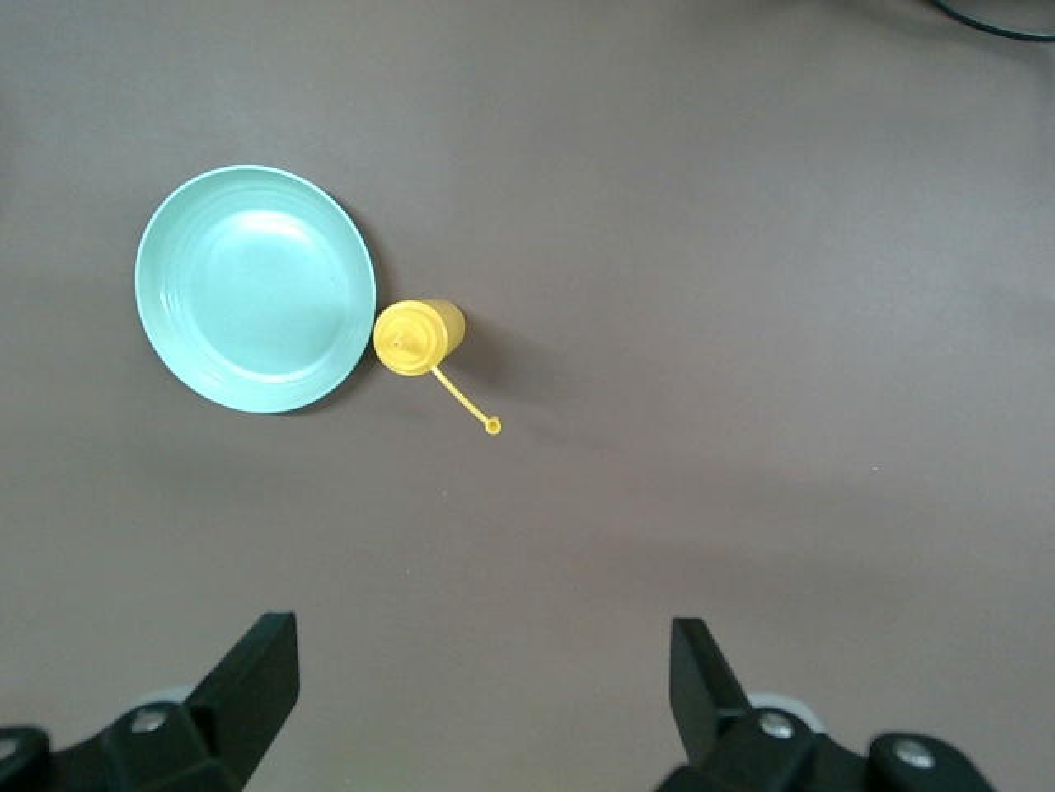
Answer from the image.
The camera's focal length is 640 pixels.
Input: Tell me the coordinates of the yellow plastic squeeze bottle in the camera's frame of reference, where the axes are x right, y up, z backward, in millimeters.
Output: [-71, 42, -394]
